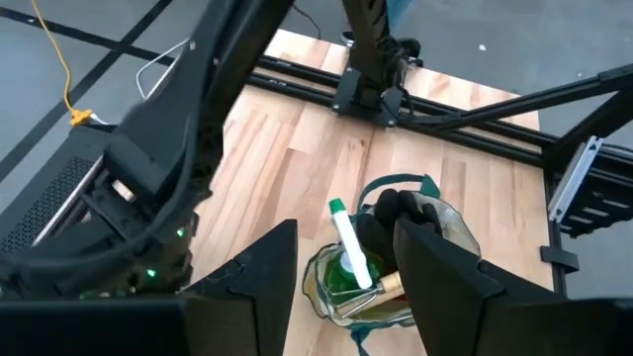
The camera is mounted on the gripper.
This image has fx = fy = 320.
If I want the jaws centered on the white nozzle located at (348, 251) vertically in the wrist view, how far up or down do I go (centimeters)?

Down by 12.1 cm.

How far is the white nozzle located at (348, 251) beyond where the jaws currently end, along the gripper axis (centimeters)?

18.1 cm.

